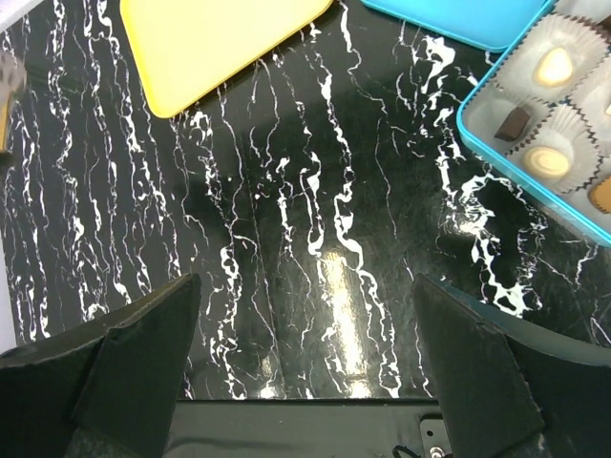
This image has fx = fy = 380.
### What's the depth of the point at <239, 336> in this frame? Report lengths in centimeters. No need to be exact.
About 49 cm

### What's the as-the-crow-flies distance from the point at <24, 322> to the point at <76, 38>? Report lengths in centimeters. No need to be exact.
About 53 cm

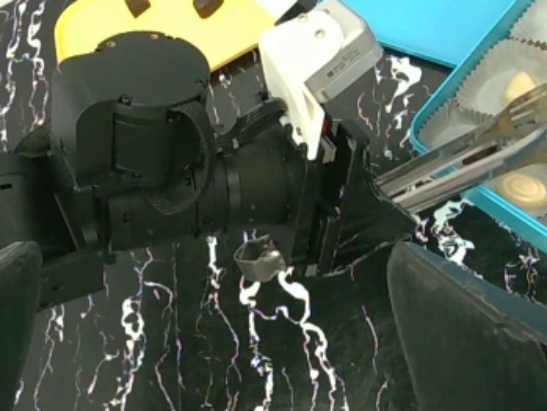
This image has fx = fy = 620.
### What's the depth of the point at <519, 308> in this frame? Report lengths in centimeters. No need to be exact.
About 10 cm

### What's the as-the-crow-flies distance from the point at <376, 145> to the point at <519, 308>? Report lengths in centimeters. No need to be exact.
About 46 cm

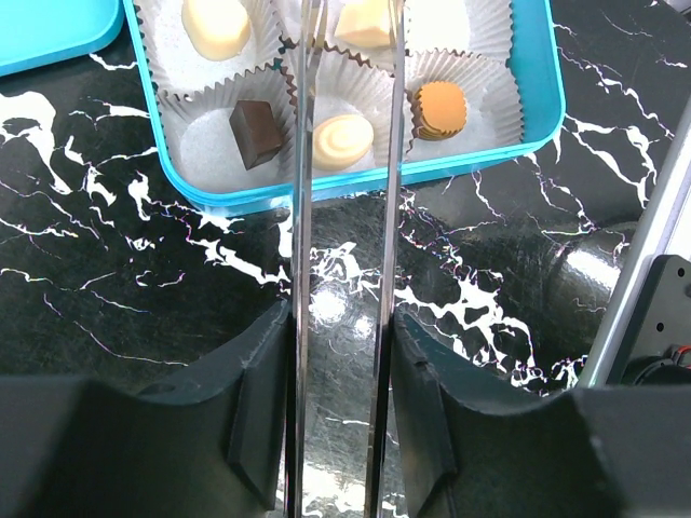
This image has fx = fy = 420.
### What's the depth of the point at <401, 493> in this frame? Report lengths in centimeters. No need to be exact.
About 24 cm

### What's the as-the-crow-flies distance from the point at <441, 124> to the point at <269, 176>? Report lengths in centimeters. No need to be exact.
About 9 cm

